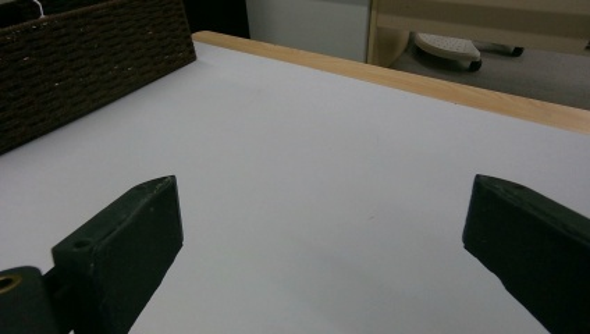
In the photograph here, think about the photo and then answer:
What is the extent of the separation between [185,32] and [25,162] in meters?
0.301

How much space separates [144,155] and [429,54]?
6.411 feet

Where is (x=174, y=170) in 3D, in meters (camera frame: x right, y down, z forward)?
(-0.129, 0.004, 0.326)

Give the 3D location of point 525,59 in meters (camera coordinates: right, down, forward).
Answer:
(1.337, -0.623, 1.738)

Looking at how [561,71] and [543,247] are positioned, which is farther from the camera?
[561,71]

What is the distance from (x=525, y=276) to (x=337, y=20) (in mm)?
1600

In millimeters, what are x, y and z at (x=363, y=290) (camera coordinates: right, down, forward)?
(49, 88, 215)

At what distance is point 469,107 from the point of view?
0.369m

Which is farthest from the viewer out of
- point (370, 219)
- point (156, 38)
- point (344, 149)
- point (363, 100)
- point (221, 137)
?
point (156, 38)

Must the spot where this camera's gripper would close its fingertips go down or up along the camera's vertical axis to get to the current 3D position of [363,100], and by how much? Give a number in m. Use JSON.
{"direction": "up", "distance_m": 0.094}

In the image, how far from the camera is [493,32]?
3.890ft

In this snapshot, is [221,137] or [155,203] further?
[221,137]

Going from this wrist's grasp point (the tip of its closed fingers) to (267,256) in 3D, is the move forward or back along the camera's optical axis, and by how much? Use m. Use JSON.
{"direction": "forward", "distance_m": 0.128}

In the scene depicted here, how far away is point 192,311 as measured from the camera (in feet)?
0.698

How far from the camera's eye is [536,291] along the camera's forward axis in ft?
0.227

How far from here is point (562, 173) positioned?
281 millimetres

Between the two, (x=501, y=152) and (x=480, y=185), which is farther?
(x=501, y=152)

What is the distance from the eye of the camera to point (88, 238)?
6.2cm

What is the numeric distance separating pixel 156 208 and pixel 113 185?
0.280 m

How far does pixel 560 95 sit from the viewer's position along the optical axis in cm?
144.3

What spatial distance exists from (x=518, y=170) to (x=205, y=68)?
46.3 cm

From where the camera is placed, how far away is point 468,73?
5.483ft

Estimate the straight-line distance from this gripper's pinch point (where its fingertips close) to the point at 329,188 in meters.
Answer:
0.180

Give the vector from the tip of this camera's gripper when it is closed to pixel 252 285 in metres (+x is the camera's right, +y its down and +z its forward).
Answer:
(-0.040, 0.082, 0.111)

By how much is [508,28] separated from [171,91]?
129.0 centimetres

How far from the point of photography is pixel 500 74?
1629 millimetres

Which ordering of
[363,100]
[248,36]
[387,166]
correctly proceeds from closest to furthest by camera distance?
[387,166]
[363,100]
[248,36]
